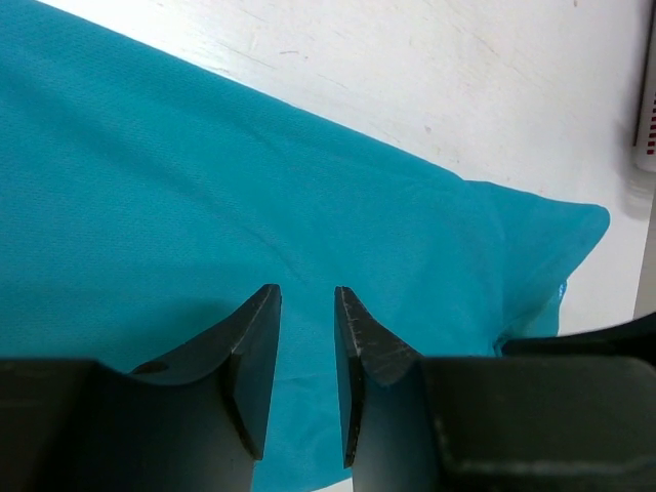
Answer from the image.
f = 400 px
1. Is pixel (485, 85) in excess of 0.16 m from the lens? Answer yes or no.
Yes
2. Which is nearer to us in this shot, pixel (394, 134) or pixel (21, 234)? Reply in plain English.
Pixel (21, 234) is closest.
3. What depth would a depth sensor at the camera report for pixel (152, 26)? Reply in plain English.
Roughly 0.155 m.
